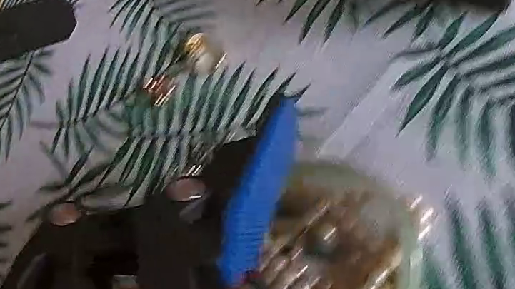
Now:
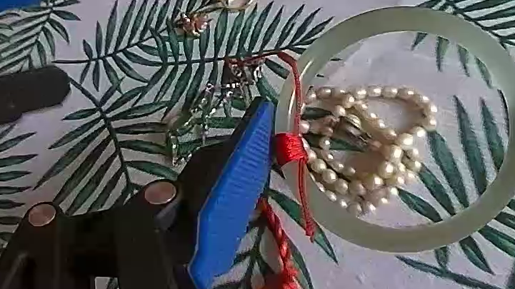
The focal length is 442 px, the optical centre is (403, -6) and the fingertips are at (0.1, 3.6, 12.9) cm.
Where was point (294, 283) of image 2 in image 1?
out of view
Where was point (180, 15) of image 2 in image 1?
[148, 76]
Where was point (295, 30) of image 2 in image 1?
[267, 100]
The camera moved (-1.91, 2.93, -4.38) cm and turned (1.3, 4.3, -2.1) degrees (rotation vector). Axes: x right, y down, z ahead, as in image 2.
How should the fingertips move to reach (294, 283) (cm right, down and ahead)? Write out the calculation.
Match in image 1: out of view, so can't triangulate
Depth: about 12.3 cm
Right of the camera: about -3.7 cm
Down from the camera: about 9.9 cm
From the fingertips = (right, down, depth) - fingertips = (-3.7, 9.9, 12.3) - (0.1, 3.6, 12.9) = (-3.8, 6.3, -0.6) cm
Between the fingers? no
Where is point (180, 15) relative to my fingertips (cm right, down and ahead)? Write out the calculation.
Match in image 1: (148, 76)
Lens distortion: too large to triangulate
Depth: about 22.8 cm
Right of the camera: about -12.7 cm
Down from the camera: about 1.2 cm
From the fingertips = (right, down, depth) - fingertips = (-12.7, 1.2, 22.8) - (0.1, 3.6, 12.9) = (-12.8, -2.4, 9.9) cm
Between the fingers? no
